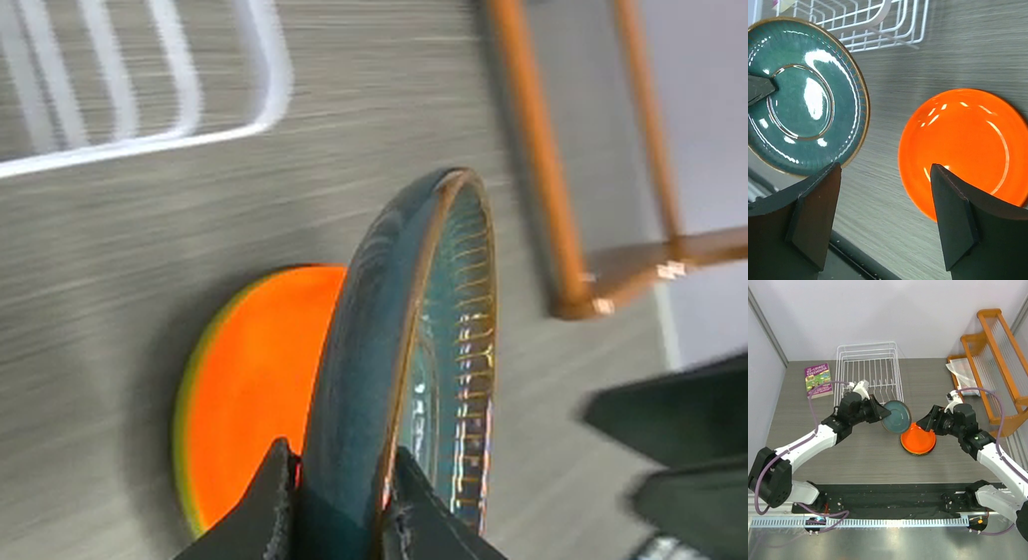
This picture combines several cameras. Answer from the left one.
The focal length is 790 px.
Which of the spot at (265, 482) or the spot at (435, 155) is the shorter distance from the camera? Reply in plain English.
The spot at (265, 482), I think.

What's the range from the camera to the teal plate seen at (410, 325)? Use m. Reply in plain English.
Roughly 0.115 meters.

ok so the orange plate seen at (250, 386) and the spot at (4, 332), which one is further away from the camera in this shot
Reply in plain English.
The orange plate seen at (250, 386), by depth.

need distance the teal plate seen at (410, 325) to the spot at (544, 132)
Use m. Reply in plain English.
It comes to 0.410 meters.

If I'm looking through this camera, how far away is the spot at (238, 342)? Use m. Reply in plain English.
Around 0.313 meters.

